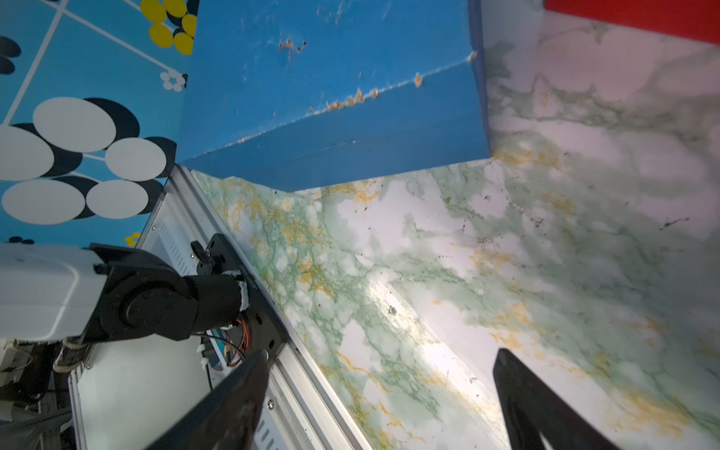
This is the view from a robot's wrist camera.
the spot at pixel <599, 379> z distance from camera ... 6.7 inches.
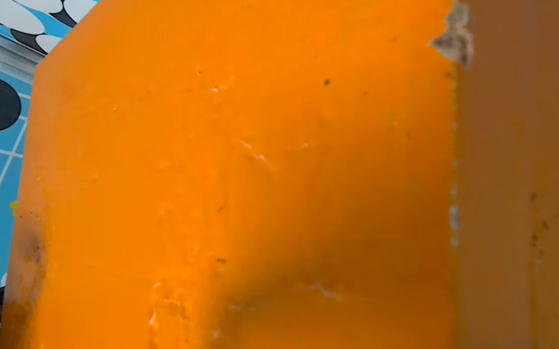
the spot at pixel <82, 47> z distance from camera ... 8.5 inches.
